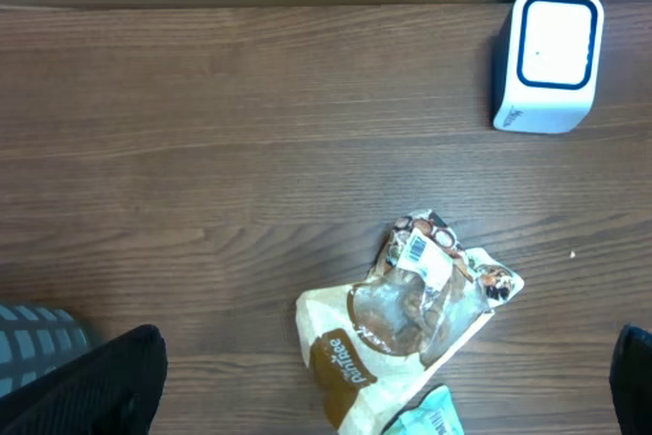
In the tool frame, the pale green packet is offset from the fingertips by 53 mm to the right, 270 mm down and 193 mm forward.
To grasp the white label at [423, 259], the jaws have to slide right.
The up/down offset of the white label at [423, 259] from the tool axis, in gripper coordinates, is 143 mm down.
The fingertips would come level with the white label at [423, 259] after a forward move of 251 mm.
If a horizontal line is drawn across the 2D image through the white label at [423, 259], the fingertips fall below it.
